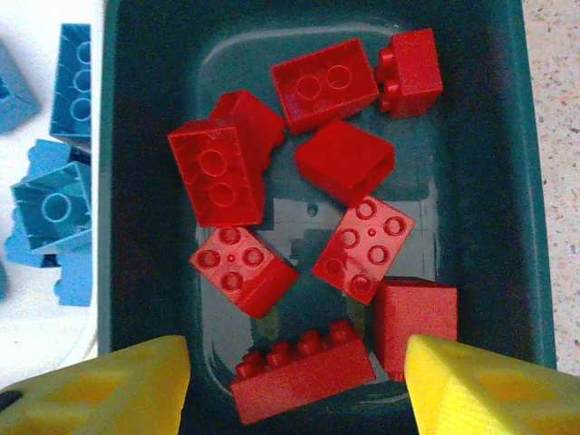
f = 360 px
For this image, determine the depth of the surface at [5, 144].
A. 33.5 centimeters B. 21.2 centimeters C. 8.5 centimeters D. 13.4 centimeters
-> B
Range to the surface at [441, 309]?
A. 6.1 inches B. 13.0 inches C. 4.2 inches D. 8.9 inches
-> A
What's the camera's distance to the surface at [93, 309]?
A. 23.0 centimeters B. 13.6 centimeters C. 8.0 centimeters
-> B
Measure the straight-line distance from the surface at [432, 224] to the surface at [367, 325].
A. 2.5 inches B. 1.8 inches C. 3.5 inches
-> A
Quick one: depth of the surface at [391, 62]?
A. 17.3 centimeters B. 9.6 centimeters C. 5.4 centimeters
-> A
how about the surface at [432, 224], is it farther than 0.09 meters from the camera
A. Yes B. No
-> A
